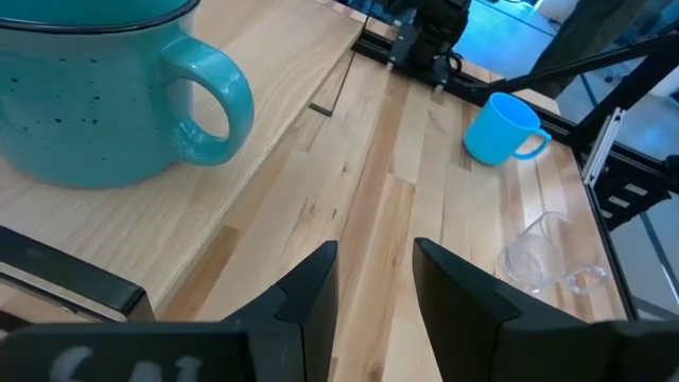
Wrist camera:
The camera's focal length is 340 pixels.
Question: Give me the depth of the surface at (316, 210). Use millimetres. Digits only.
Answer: 415

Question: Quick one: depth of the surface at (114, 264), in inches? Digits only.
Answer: 6.5

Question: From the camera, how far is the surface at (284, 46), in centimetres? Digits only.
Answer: 33.9

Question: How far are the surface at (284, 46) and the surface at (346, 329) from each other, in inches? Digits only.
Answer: 11.2

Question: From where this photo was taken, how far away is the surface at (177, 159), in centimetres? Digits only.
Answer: 20.6

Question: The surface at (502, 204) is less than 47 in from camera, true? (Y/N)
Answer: Y

